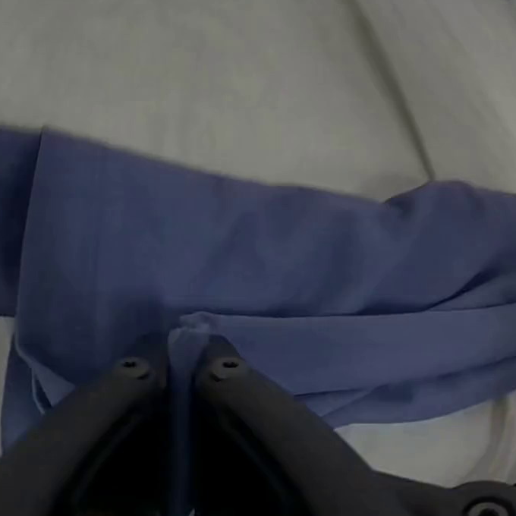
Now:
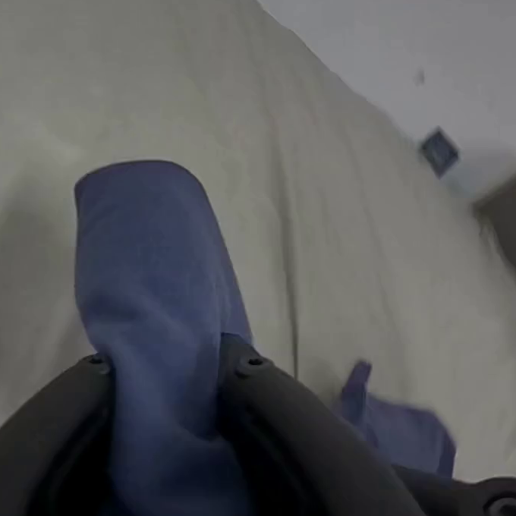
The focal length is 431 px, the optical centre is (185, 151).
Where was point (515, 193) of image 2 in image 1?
out of view
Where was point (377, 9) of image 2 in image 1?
out of view
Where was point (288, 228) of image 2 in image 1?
[365, 30]
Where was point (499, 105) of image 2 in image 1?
out of view
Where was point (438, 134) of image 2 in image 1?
out of view
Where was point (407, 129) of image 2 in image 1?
out of view
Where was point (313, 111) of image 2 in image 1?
out of view
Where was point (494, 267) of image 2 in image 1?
out of view
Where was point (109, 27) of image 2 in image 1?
out of view
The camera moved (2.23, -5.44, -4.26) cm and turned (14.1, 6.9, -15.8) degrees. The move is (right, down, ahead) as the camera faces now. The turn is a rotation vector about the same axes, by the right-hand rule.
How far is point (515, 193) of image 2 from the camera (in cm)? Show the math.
In image 1: out of view, so can't triangulate
Estimated depth: about 128.1 cm
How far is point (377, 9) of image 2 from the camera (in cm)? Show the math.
In image 1: out of view, so can't triangulate
Estimated depth: about 112.8 cm
